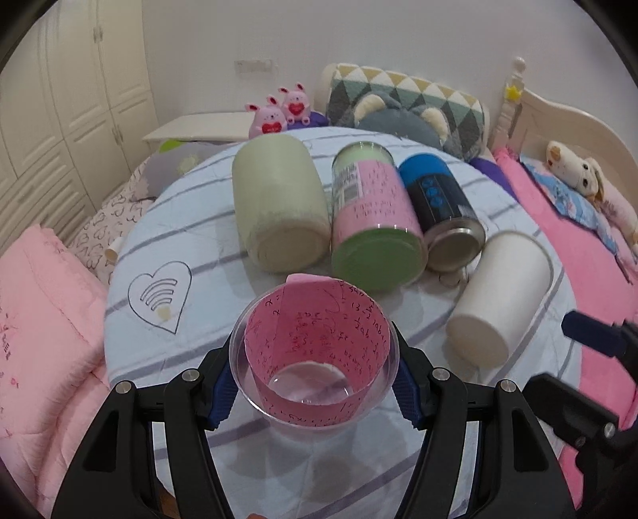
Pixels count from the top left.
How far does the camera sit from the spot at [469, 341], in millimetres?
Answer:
around 130 millimetres
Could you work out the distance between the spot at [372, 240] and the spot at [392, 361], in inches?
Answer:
around 3.1 inches
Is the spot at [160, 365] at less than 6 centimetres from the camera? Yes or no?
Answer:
no
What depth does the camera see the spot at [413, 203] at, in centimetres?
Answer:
around 19.1 centimetres
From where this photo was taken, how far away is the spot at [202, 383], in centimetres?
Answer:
around 6.8 centimetres
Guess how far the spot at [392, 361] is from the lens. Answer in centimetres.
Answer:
around 8.1 centimetres
